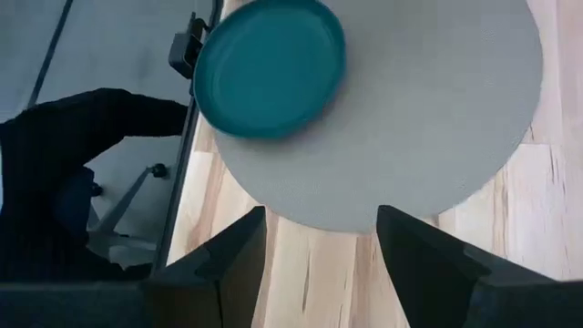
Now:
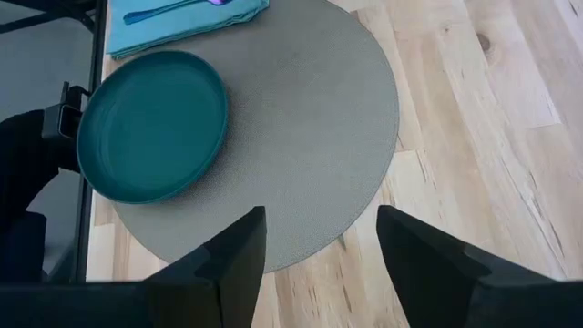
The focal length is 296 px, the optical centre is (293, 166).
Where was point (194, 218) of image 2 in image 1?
[288, 164]
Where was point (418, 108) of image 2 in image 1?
[565, 98]
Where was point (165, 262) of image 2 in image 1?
[253, 199]
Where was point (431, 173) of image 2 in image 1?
[563, 174]
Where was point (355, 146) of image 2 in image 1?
[475, 126]
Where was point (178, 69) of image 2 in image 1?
[299, 15]
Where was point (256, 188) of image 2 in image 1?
[355, 148]
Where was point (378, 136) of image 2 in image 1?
[505, 120]
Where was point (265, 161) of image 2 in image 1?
[370, 123]
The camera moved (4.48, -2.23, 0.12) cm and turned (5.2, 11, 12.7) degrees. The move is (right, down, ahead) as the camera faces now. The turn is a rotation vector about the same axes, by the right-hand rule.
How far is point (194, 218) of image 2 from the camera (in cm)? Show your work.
Match in image 1: (288, 164)
Lens distortion: small
With the camera's turn undone = (288, 164) rotated by (-5.2, -11, -12.7) degrees = (233, 199)
Shift in x = 233 - 194 = 39 px
Pixels from centre = 233 - 293 = -60 px
Depth = (focal length * move right - pixels from centre * move ahead) / shift = (296 * 4.48 - (-60) * 0.12) / 39 = (1326.08 - (-7.2)) / 39 = 1333.28 / 39 = 34.2 cm
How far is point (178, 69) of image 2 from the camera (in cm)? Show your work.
Match in image 1: (299, 15)
Lens distortion: small
With the camera's turn undone = (299, 15) rotated by (-5.2, -11, -12.7) degrees = (213, 53)
Shift in x = 213 - 178 = 35 px
Pixels from centre = 213 - 293 = -80 px
Depth = (focal length * move right - pixels from centre * move ahead) / shift = (296 * 4.48 - (-80) * 0.12) / 35 = (1326.08 - (-9.6)) / 35 = 1335.68 / 35 = 38.2 cm
